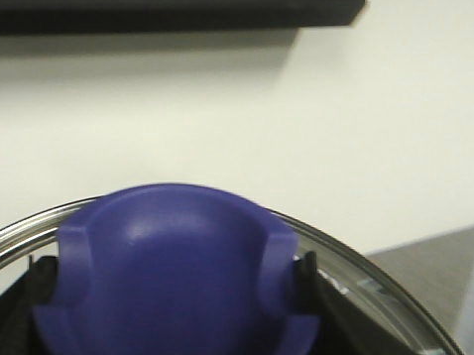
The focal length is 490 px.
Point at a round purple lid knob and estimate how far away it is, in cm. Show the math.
Location: (171, 313)
Opposite edges: (52, 297), (296, 297)
Apparent size = 296 − 52 = 244 px
True size ≈ 5.3 cm
Depth = focal length × true size / apparent size = 490 × 5.3 / 244 = 10.6 cm
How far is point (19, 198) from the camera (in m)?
0.408
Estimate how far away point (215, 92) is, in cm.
46.0
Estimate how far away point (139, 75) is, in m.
0.423
